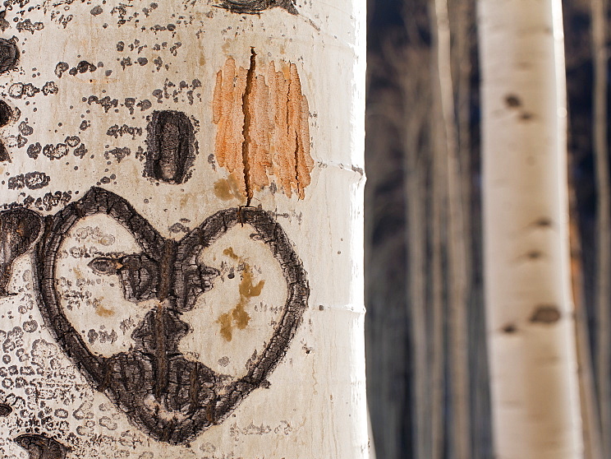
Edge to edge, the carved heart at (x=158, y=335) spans 156 mm.
